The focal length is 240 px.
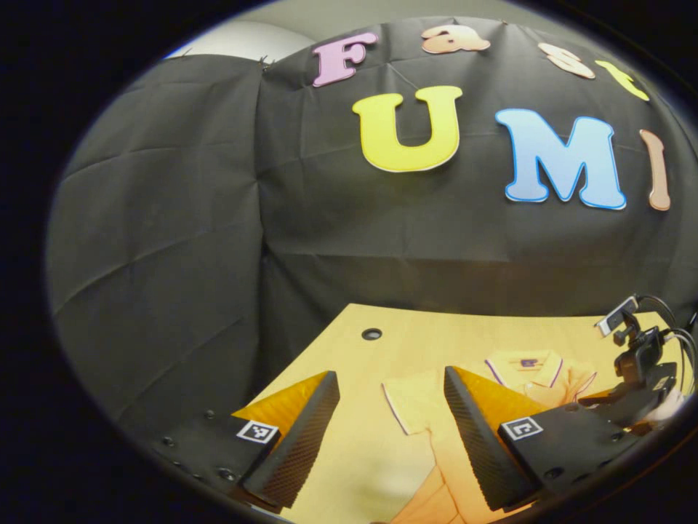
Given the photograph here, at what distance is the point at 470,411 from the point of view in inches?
3.05

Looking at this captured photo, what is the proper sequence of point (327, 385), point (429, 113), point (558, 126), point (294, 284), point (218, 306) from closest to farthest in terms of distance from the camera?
point (327, 385)
point (558, 126)
point (429, 113)
point (218, 306)
point (294, 284)

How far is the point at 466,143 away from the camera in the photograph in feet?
1.774

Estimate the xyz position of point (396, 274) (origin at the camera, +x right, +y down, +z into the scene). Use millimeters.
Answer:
(150, 43, 722)

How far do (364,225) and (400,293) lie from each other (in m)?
0.279

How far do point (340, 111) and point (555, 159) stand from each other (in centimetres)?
77.7

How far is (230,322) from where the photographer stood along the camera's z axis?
81.4cm

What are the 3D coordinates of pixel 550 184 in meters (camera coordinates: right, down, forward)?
(0.539, -0.256, 0.427)

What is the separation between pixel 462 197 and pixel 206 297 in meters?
0.935

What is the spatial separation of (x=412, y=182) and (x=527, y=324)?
1.940ft

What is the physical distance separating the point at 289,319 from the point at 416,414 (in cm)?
78.9

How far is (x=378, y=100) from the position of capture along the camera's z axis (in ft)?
2.150

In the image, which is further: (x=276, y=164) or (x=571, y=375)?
(x=276, y=164)

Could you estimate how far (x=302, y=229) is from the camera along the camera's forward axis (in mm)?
888

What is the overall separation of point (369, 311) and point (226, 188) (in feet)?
2.625

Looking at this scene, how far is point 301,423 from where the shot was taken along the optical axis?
0.273 feet

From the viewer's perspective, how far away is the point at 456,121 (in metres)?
0.545

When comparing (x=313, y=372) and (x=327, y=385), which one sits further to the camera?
(x=313, y=372)

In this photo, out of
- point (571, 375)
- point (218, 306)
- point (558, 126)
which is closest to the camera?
point (571, 375)

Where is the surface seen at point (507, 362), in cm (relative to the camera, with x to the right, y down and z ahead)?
(34.2, 25.7, 38.2)

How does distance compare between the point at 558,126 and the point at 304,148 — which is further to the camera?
the point at 304,148

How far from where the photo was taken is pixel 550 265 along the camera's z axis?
1.523 ft

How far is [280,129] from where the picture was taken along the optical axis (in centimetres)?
86.3
